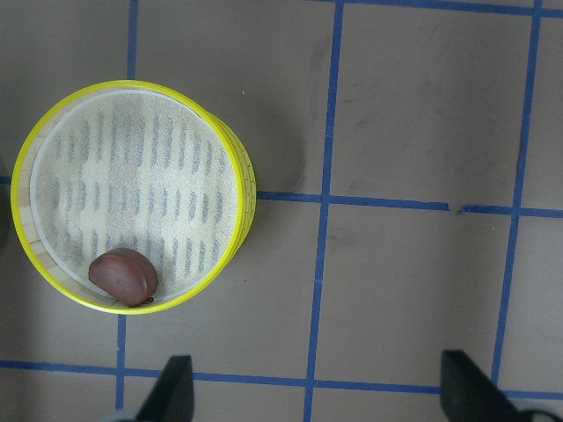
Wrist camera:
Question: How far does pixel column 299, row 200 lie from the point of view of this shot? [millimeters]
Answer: 499

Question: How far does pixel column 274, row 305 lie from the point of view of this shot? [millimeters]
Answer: 512

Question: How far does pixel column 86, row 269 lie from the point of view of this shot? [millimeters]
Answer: 417

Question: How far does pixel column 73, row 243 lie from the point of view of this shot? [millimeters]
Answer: 415

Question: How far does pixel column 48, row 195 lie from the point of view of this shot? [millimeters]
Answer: 404

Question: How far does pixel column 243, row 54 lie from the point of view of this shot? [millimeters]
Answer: 482

